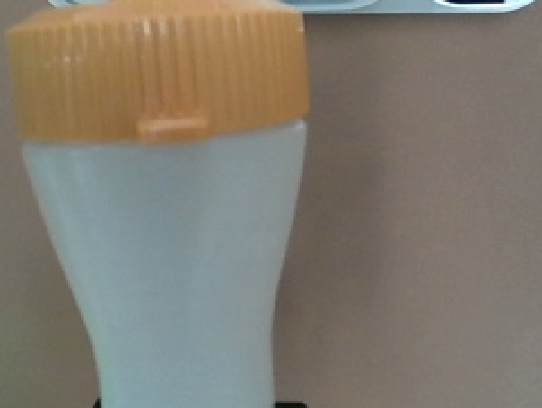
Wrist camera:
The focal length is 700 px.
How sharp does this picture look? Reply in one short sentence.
The picture is rather soft and slightly blurry.
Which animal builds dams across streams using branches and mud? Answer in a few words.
The beaver.
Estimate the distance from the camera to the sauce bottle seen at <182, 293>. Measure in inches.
4.4
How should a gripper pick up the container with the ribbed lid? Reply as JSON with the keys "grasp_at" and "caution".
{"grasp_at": "the narrower part of the pale body, below the lid", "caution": "grip gently and avoid pulling on the lid, as it may come loose"}
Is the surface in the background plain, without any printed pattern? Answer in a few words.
Yes, it's plain.
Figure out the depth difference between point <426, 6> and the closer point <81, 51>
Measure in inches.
6.2
